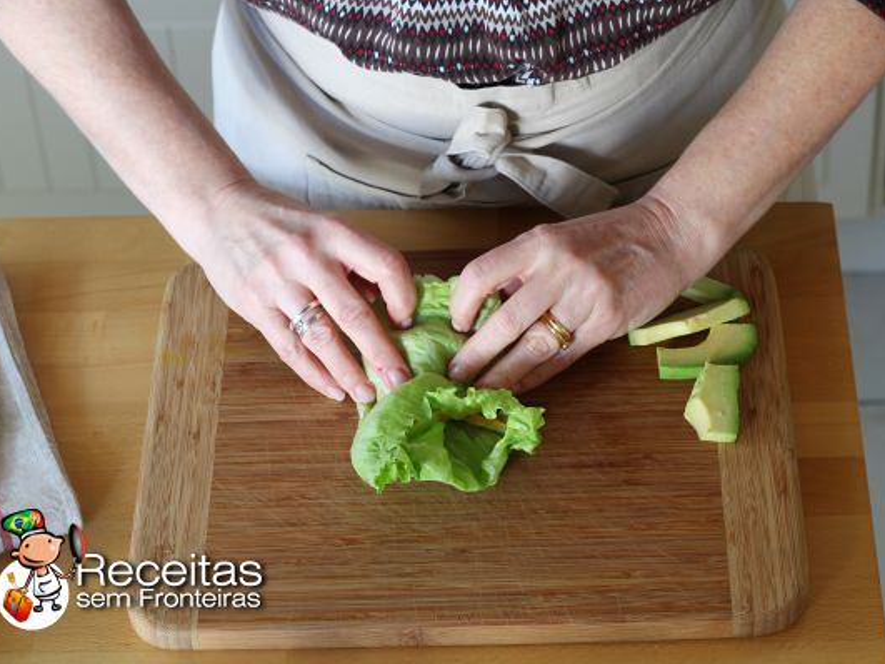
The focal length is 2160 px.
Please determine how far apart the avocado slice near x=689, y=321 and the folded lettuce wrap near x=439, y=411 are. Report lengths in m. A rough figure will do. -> 0.2
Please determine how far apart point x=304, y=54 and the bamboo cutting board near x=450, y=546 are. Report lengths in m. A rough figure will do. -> 0.4
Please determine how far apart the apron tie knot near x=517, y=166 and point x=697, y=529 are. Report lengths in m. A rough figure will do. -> 0.3
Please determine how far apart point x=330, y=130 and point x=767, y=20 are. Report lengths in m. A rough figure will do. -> 0.3
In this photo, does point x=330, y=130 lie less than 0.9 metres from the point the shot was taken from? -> No.
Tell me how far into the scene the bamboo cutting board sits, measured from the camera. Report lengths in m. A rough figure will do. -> 1.3
